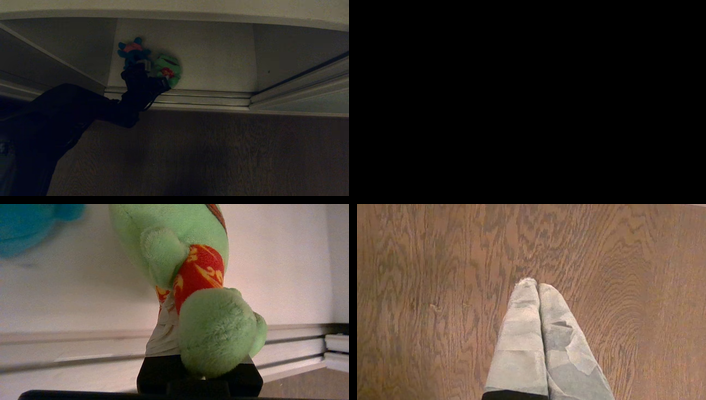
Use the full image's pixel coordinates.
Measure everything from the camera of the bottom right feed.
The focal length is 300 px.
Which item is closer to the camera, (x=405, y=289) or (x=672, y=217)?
(x=405, y=289)

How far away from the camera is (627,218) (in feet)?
2.05

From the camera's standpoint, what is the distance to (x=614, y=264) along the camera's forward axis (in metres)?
0.62

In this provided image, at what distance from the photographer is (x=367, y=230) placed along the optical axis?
559 mm

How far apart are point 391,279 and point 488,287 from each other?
187mm

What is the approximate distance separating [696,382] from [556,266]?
1.267ft

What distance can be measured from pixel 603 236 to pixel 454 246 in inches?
11.65

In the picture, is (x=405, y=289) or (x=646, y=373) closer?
(x=405, y=289)

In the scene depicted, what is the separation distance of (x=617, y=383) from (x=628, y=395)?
3.7 cm

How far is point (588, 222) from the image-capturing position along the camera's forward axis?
614 mm

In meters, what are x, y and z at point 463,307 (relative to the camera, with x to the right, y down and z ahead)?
(-0.134, 0.011, 0.584)

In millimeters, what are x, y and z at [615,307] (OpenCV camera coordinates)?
(169, 11, 628)

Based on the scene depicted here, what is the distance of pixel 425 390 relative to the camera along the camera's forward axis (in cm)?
57.6

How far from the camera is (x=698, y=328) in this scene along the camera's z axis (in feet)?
2.15

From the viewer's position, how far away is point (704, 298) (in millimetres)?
654

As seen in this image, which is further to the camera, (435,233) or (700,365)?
(700,365)

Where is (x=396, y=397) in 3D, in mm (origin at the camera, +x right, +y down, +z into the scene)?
(-265, 188, 569)

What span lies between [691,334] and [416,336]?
56.2 centimetres

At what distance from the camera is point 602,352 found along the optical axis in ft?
2.06

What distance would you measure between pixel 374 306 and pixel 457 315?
0.16m

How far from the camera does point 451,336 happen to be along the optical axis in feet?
1.91
